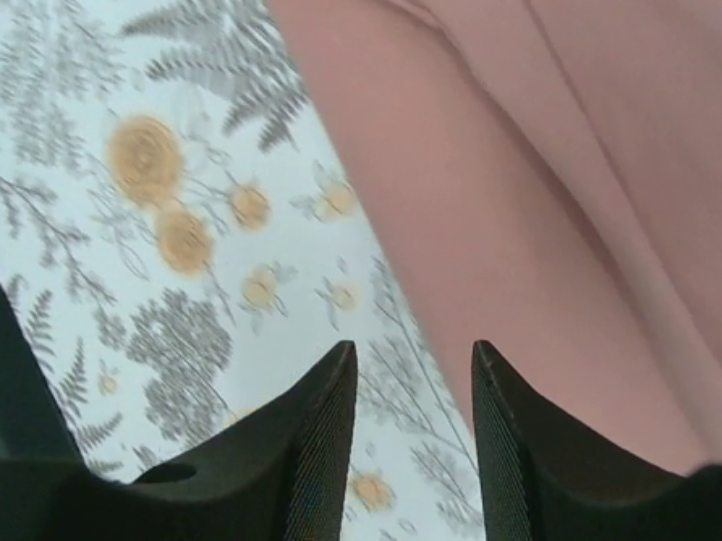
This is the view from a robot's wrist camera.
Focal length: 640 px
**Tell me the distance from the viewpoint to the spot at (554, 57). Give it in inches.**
8.9 in

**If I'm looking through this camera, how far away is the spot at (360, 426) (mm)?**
285 mm

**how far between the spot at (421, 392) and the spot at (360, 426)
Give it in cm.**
3.5 cm

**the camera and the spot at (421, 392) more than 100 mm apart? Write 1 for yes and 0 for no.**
1

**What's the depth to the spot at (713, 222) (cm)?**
21.6 cm

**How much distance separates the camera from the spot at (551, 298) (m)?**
0.242 m

